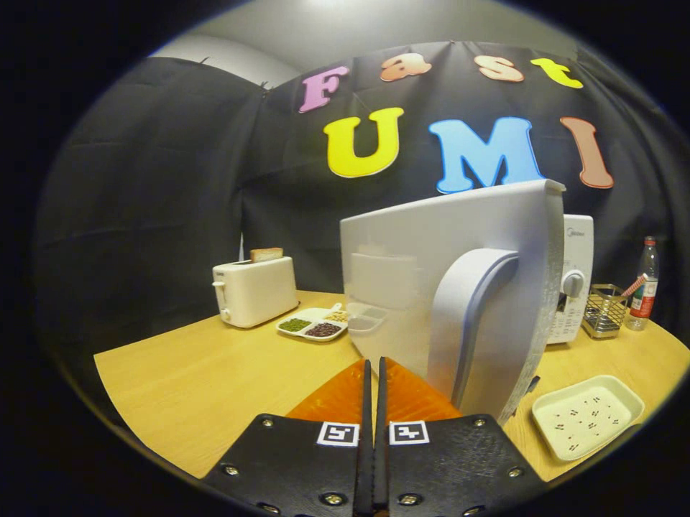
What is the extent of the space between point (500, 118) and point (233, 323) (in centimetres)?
102.7

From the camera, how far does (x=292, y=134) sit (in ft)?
2.870

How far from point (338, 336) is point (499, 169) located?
664 millimetres

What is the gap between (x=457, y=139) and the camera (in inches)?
23.00

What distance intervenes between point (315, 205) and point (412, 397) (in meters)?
0.813

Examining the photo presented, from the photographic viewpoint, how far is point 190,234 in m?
0.792

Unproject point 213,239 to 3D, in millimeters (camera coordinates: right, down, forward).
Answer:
(-559, -96, 882)

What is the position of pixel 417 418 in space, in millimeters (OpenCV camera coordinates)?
(27, 76, 73)

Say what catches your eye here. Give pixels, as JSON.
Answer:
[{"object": "shallow white rectangular food tray", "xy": [587, 416]}, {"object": "white plastic microwave door", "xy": [447, 287]}]

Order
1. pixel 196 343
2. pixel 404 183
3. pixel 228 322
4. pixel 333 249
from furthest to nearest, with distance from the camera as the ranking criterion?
pixel 333 249 → pixel 404 183 → pixel 228 322 → pixel 196 343

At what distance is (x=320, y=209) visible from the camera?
32.48 inches

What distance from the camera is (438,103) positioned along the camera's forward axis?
0.599 metres

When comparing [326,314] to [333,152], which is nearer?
[326,314]

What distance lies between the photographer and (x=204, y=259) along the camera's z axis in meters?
0.848

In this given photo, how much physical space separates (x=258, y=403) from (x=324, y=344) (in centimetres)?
19.2

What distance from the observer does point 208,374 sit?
295 mm

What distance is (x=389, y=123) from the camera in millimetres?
690
